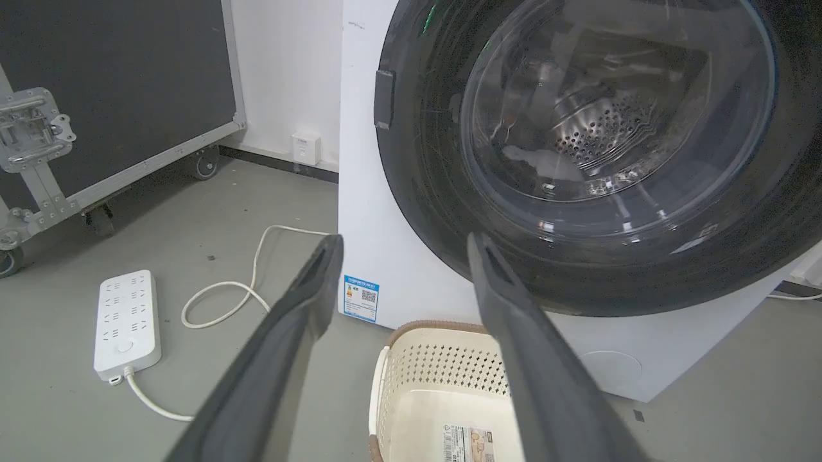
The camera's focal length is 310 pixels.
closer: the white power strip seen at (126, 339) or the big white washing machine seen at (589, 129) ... The big white washing machine
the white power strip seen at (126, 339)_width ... 10.7 centimeters
